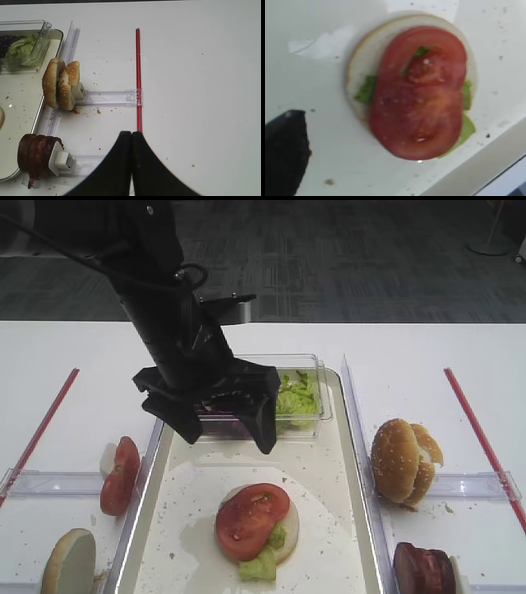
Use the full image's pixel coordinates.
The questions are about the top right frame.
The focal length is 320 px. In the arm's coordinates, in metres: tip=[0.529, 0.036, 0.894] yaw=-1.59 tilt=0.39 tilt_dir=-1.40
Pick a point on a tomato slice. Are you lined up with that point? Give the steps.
Tomato slice: pixel (418, 92)
Going straight down, the gripper lands at: (371, 61)
Gap right in the picture ≈ 0.025 m
Gap up in the picture ≈ -0.020 m
Picture right, in the arm's axes = (cos(yaw), sin(yaw)) = (cos(-1.59), sin(-1.59)) = (-0.019, -1.000)
Picture up, in the arm's axes = (-sin(yaw), cos(yaw)) = (1.000, -0.019)
Move = gap right × picture right + gap up × picture up = 0.025 × (-0.019, -1.000) + (-0.020) × (1.000, -0.019) = (-0.020, -0.025) m
Target = tip + move = (0.529, 0.036) + (-0.020, -0.025) = (0.509, 0.011) m
Distance to move = √((-0.020)² + (-0.025)²) = 0.032 m
Lined up (within 0.02 m)? 0.032 ≥ 0.02, so no
